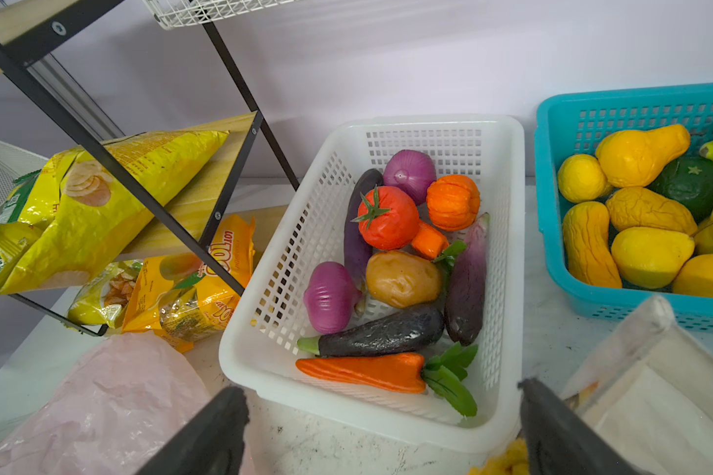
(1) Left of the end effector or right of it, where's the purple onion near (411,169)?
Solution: right
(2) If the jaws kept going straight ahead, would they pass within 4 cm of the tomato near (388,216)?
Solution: no
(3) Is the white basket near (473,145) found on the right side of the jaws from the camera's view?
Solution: yes
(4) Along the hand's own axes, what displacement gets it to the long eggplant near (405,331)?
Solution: 3.1 cm right, 16.8 cm down, 18.7 cm forward
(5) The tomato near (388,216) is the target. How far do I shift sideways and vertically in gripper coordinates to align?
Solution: 1.7 cm right, 8.9 cm down
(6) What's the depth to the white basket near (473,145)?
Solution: about 44.3 cm
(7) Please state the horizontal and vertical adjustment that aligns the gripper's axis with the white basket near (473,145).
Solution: 13.4 cm right, 3.9 cm down
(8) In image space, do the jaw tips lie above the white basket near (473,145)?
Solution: no
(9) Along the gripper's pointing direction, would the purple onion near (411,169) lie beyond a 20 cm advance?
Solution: yes
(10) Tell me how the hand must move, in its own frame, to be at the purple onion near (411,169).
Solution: 4.9 cm right, 6.4 cm down, 35.0 cm forward
